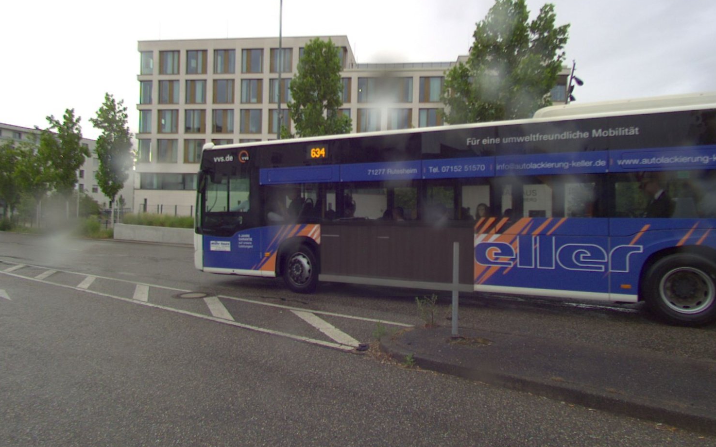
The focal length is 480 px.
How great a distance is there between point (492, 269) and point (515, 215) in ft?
2.79

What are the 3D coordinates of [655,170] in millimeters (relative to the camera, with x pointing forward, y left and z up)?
(6546, -3896, 681)

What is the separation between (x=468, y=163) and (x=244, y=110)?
48493 millimetres

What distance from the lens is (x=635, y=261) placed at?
669 centimetres

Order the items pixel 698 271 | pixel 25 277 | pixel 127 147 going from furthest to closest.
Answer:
1. pixel 127 147
2. pixel 25 277
3. pixel 698 271

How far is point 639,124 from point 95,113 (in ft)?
84.5

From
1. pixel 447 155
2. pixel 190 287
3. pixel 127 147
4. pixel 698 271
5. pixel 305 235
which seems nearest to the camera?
pixel 698 271

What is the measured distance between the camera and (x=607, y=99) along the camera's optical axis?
7046mm

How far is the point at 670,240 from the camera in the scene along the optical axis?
258 inches

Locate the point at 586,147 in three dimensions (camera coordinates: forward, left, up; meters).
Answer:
(6.94, -3.20, 1.05)

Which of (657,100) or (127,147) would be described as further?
(127,147)

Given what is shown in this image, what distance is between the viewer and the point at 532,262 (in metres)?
7.19

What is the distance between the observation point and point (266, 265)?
903 cm

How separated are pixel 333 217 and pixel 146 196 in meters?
50.6

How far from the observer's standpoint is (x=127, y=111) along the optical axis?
82.6 ft

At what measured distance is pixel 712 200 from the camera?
6.35 m

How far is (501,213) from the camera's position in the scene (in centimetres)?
735

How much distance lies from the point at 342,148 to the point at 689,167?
499 cm

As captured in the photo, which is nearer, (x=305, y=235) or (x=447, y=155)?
(x=447, y=155)

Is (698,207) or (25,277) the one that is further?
(25,277)

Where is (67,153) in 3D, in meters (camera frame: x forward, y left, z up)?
(27.74, 17.20, 4.03)

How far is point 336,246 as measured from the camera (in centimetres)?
853

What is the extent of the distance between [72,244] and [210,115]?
33.1 metres
